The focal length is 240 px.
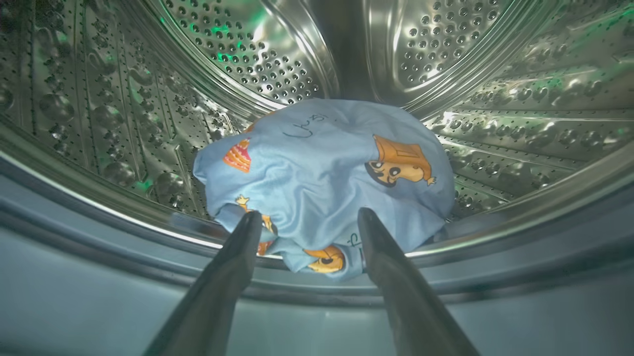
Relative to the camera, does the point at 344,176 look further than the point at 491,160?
No

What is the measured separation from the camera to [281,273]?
0.516ft

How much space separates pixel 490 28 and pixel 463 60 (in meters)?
0.045

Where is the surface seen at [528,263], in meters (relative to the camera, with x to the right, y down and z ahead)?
(0.091, 0.039, 0.101)

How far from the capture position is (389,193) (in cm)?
13.9

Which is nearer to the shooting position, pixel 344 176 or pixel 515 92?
pixel 344 176

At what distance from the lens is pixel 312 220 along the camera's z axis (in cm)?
13.6

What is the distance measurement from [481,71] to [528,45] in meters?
0.054

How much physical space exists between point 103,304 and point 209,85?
12.47 inches

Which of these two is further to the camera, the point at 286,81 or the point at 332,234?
the point at 286,81

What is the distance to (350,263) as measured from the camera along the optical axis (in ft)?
0.463

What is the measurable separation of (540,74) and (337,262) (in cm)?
29.7

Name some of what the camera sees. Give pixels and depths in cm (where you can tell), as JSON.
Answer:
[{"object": "grey gasket", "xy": [317, 292], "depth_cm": 15.0}, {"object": "perforated steel drum", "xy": [98, 124]}, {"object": "clothes", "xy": [321, 183], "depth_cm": 13.4}]

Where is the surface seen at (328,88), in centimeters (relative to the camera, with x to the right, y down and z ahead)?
(1.7, -12.5, 36.3)

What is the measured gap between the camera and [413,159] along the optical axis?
0.148 metres

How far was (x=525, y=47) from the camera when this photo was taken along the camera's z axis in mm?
273

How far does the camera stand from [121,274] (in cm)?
13.5

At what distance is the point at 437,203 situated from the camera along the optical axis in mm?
155
